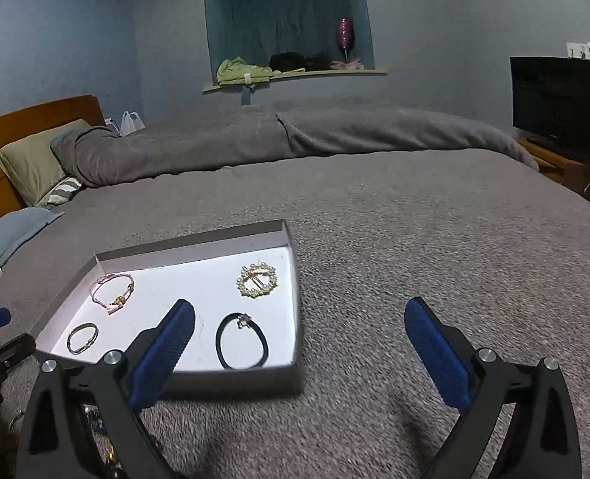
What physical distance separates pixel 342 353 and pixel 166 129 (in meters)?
1.264

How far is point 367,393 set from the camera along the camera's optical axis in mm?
140

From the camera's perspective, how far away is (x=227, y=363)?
0.584 ft

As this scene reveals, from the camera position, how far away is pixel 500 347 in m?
0.136

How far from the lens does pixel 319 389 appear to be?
15.0 cm

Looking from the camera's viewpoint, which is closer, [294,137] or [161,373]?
[161,373]

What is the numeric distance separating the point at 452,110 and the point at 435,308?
255.3cm

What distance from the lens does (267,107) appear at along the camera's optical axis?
44.74 inches

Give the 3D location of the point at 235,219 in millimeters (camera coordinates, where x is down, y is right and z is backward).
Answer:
(-32, -95, -413)

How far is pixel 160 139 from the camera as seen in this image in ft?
2.977

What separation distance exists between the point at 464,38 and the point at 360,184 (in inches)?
83.67

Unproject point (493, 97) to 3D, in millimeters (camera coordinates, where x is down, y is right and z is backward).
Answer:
(-968, 1379, -1222)

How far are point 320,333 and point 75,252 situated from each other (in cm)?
50.4

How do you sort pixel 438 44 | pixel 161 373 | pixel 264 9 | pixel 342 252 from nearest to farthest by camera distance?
pixel 161 373 → pixel 342 252 → pixel 438 44 → pixel 264 9

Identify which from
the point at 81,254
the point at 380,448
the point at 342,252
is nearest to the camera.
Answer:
the point at 380,448

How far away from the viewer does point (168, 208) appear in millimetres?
510

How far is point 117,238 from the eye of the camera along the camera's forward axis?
42.0 centimetres

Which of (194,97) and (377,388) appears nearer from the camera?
(377,388)

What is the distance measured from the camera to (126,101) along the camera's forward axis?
5.575ft

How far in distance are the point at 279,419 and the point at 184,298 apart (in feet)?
0.552

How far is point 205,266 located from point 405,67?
2406 millimetres

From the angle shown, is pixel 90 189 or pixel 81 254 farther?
pixel 90 189

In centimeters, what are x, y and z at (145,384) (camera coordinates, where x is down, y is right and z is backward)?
(4.5, -4.6, -6.2)
